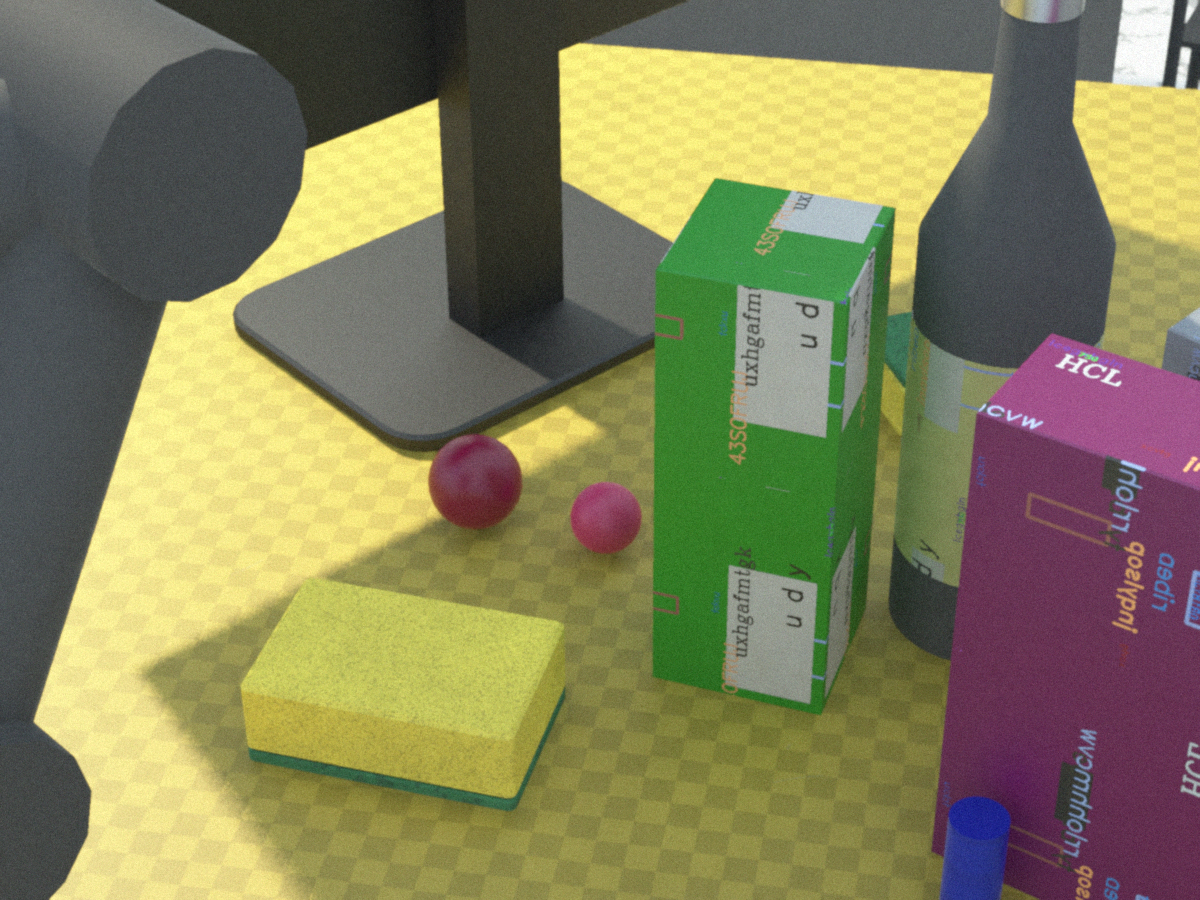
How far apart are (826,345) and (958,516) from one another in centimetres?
12.6

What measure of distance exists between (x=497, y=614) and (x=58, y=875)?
0.841 feet

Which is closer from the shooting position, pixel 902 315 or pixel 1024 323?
pixel 1024 323

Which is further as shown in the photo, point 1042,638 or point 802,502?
point 802,502

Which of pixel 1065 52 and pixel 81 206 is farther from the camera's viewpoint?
pixel 1065 52

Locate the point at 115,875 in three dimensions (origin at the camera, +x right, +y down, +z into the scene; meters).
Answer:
(-0.184, 0.162, 0.912)

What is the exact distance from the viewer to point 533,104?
1.149 m

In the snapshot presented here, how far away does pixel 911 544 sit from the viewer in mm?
995

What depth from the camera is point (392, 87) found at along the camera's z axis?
1120 millimetres

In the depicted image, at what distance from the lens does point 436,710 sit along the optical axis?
927 mm

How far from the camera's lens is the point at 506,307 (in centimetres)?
119.9

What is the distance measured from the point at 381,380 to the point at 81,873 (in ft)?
1.093

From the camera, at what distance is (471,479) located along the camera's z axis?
1058 mm

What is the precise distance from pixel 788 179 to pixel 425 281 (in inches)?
9.13

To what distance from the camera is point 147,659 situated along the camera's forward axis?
3.328 ft

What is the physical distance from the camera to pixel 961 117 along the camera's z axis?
1405 mm

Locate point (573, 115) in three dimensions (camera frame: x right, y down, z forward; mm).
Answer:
(-16, -197, 1410)
